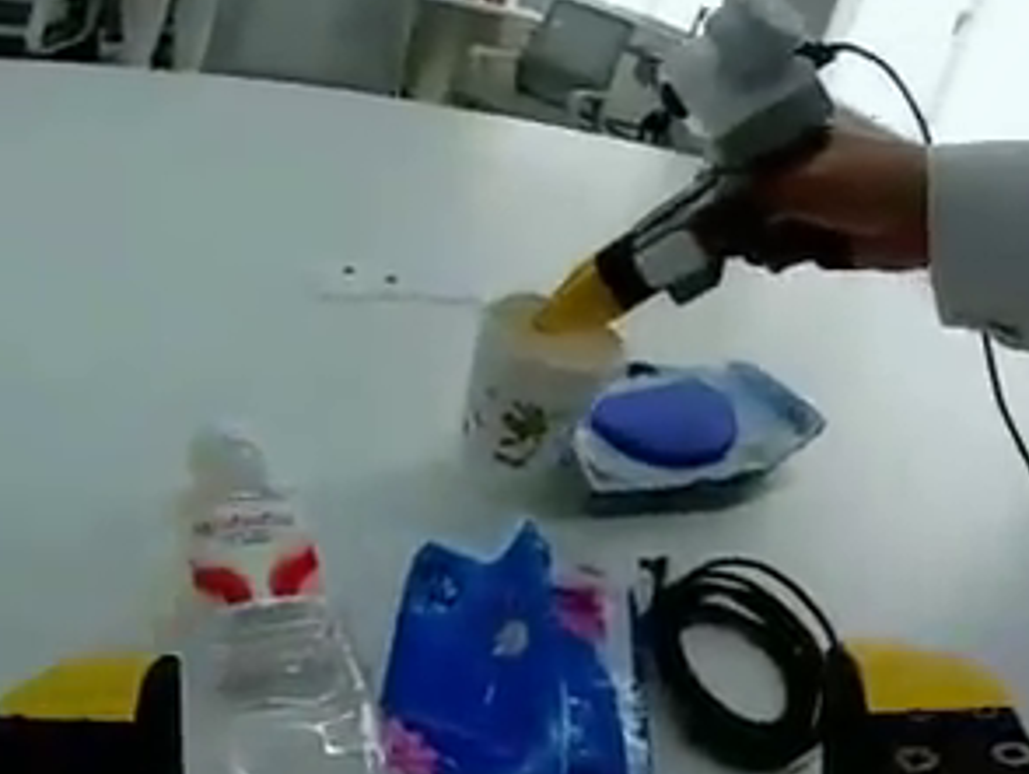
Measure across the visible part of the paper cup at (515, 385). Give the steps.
True span ≈ 5.5 cm
Edge pixels: (475, 367), (580, 415)
Span in the image = sqrt((580 - 475)^2 + (415 - 367)^2) = 115 px
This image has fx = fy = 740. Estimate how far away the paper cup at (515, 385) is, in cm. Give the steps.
Distance from the camera = focal length * true span / span in the image = 740 * 5.5 / 115 = 35.4 cm
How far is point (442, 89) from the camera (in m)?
3.563
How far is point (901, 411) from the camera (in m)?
0.655
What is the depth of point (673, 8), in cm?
349.6
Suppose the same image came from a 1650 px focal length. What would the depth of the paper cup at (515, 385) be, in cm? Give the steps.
Distance from the camera = focal length * true span / span in the image = 1650 * 5.5 / 115 = 78.9 cm
